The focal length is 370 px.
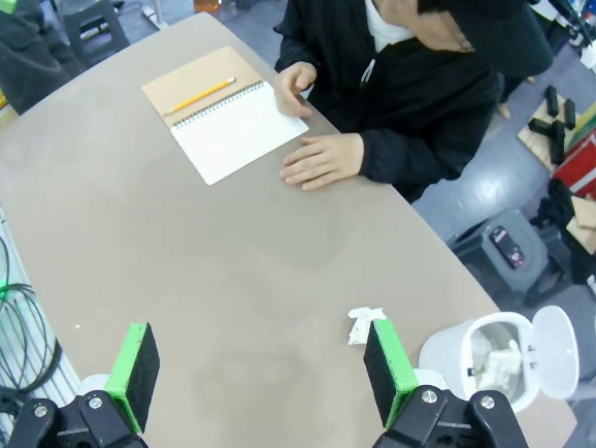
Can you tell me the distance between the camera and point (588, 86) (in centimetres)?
231.3

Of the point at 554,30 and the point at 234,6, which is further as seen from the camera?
the point at 234,6

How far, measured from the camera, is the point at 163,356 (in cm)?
48.7

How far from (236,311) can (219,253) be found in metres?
0.092

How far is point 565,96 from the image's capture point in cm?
217.1

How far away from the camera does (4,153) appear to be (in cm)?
58.7

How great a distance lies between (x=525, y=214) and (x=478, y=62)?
1.538 meters

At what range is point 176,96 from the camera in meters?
0.666

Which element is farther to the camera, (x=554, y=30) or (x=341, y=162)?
(x=554, y=30)

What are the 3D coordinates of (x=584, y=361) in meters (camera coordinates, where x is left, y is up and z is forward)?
(-1.496, -0.693, 1.444)

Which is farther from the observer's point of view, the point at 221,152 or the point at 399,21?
the point at 221,152

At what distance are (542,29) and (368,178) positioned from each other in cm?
142.6

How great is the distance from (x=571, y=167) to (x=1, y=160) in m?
2.321

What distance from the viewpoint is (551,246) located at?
1.224 m

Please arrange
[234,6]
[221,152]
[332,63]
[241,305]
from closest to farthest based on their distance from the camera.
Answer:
1. [241,305]
2. [221,152]
3. [332,63]
4. [234,6]

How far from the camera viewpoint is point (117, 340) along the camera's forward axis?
48.8 cm

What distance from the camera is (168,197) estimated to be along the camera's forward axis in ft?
1.915

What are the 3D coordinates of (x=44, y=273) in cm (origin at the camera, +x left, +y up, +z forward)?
(41.4, -7.5, 51.2)

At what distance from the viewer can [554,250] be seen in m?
1.221

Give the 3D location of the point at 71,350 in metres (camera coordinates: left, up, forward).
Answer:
(0.343, -0.187, 0.472)

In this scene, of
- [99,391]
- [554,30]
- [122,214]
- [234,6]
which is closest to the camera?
[99,391]

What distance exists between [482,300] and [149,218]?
56.2cm

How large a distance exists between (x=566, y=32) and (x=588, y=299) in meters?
1.385
